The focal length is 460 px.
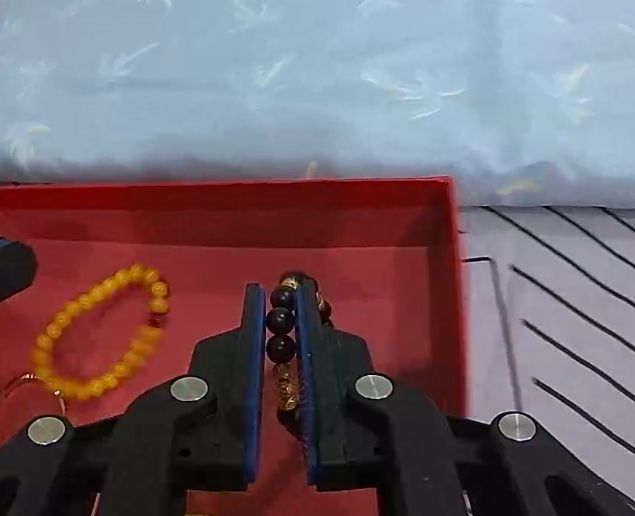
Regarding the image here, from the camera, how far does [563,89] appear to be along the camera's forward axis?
19.5 centimetres

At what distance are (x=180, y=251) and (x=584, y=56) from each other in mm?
239

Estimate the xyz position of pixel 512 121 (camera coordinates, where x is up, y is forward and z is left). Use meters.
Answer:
(0.059, 0.191, -0.090)

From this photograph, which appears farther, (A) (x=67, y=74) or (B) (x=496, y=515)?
(A) (x=67, y=74)

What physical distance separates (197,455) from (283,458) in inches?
4.33

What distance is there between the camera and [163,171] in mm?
214

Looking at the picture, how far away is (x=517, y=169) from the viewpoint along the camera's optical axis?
7.24 inches

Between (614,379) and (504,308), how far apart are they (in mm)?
60

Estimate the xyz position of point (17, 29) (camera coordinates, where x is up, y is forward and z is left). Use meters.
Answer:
(0.198, 0.314, 0.271)

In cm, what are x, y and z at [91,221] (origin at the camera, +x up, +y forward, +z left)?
(1.6, 21.2, 11.3)

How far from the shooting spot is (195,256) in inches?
8.54

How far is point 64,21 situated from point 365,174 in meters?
0.296

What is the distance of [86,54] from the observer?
0.269m

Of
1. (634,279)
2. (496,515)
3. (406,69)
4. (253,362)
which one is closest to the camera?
(496,515)

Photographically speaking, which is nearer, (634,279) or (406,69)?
(634,279)

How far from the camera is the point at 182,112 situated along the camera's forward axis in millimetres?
224

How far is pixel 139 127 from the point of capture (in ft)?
0.734

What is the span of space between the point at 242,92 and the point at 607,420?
0.760 ft

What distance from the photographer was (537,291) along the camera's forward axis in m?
0.185

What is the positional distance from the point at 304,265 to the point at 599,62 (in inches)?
7.62

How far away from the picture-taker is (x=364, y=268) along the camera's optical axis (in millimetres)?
203

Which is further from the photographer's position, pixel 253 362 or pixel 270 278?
pixel 270 278

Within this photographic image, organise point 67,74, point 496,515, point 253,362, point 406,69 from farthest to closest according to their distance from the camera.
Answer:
point 67,74 > point 406,69 > point 253,362 > point 496,515
